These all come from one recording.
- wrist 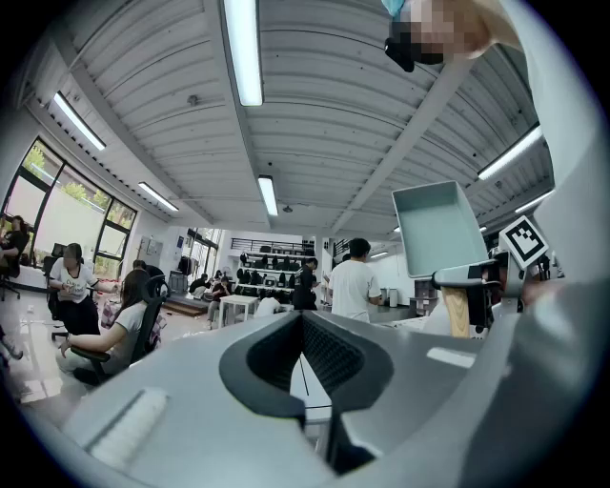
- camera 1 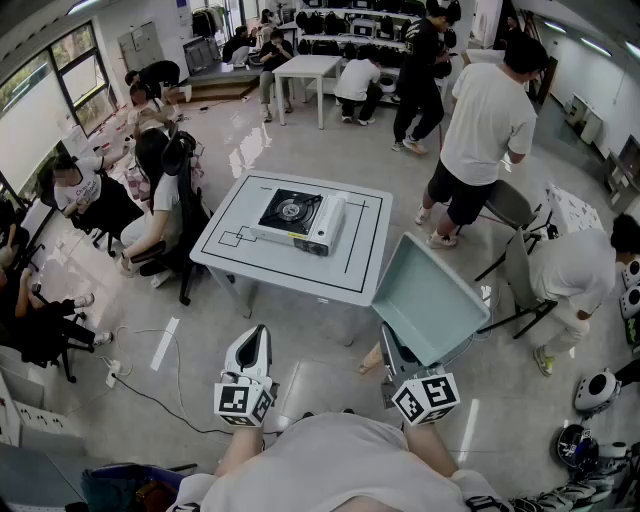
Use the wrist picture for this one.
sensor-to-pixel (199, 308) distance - 3.27 metres.
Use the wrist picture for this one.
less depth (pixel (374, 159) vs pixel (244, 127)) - Pixel (244, 127).
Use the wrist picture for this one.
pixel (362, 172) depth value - 2.12 metres.
